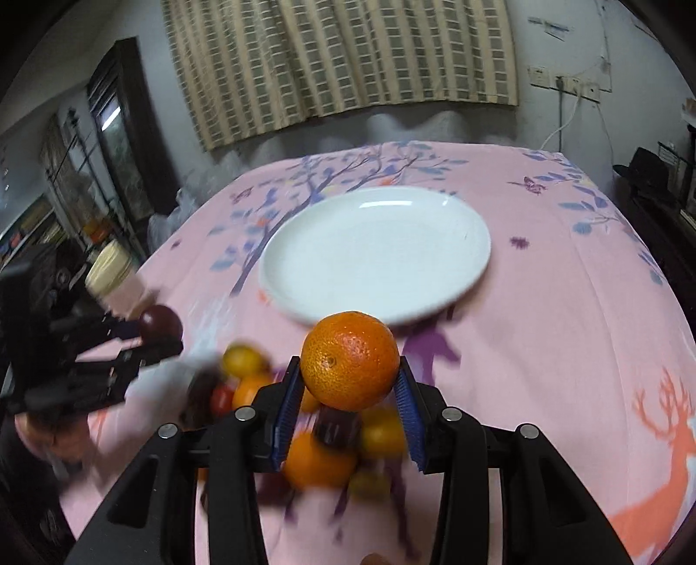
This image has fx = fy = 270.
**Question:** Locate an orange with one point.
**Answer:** (x=350, y=361)

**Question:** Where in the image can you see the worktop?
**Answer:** (x=566, y=330)

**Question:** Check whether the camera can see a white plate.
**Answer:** Yes

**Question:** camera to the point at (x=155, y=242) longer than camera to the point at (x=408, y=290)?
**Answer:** Yes

